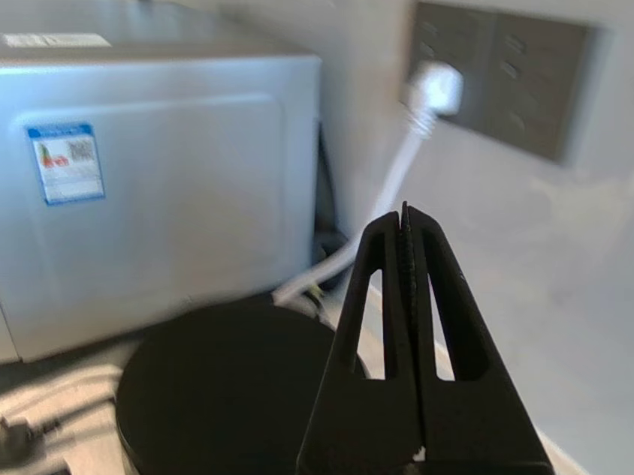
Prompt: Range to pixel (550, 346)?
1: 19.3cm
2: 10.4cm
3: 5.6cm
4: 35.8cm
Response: 4: 35.8cm

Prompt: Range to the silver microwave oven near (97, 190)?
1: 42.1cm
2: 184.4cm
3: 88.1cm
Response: 1: 42.1cm

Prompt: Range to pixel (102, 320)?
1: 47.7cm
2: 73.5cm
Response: 1: 47.7cm

